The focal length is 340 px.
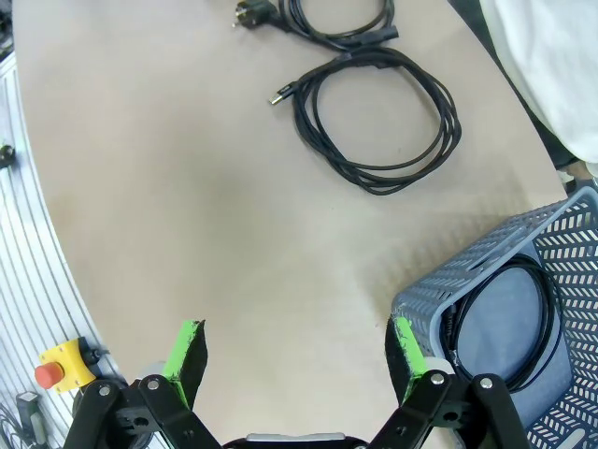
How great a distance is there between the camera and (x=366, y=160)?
13.72 inches

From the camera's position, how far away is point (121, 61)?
345mm

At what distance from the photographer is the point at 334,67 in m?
0.338

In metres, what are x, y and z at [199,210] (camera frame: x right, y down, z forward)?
(-0.103, -0.023, 0.339)

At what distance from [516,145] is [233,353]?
16.40 inches

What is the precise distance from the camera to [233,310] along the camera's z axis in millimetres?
335

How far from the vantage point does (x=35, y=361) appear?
17.91 inches

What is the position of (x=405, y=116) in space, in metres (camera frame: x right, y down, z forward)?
(0.120, -0.130, 0.353)

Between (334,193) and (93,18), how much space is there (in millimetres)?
421

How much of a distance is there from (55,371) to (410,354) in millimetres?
518

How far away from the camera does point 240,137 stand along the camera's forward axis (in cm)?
34.5

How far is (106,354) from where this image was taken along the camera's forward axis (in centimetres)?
44.8

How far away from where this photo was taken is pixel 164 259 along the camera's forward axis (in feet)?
1.099

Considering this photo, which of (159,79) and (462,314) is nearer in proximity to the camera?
(462,314)

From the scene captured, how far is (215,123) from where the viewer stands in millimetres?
345

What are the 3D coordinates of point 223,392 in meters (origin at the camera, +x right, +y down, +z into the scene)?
(-0.081, 0.172, 0.329)

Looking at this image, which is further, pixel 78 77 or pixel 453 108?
pixel 78 77

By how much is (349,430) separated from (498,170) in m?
0.349

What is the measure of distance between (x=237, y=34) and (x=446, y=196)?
30.7 cm

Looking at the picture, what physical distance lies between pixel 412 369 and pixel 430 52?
1.296ft
